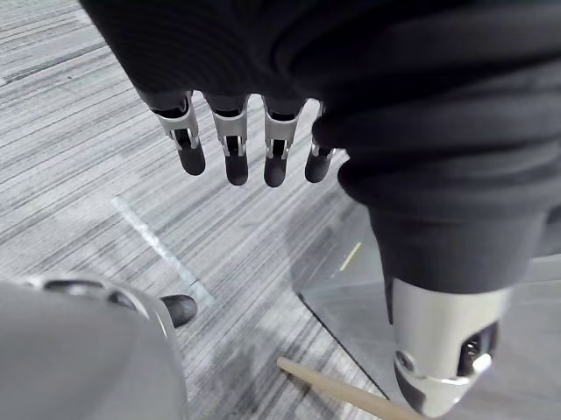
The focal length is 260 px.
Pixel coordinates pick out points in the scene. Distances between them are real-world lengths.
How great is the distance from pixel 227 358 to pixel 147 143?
1.747 feet

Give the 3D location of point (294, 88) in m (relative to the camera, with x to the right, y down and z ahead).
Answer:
(0.002, -0.034, 0.070)

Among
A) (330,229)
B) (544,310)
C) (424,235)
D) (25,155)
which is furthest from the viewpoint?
(330,229)

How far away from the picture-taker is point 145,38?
6.3cm

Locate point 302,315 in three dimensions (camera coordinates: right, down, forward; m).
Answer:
(0.039, 0.244, 0.664)

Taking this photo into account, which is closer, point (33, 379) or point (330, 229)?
point (33, 379)

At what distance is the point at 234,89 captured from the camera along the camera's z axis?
0.079 meters

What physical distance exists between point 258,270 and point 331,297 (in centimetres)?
18.9

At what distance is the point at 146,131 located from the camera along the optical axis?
65.2 centimetres

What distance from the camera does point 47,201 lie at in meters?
0.528

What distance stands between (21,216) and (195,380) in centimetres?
46.2

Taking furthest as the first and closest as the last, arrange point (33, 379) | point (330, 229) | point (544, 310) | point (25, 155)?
point (330, 229)
point (25, 155)
point (544, 310)
point (33, 379)

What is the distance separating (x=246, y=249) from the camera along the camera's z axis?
0.658 m

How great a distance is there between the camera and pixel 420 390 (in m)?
0.106

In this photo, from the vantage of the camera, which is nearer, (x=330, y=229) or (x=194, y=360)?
(x=194, y=360)

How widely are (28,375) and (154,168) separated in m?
0.567

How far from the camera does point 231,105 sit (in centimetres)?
11.0

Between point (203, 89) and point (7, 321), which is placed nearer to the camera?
point (203, 89)

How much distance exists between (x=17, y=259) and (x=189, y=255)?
299 mm

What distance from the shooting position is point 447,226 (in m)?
0.061

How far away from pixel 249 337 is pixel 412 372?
1.816 ft

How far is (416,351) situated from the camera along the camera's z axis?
0.309ft

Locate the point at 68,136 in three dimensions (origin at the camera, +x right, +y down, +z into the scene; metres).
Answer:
(-0.478, -0.181, 0.579)
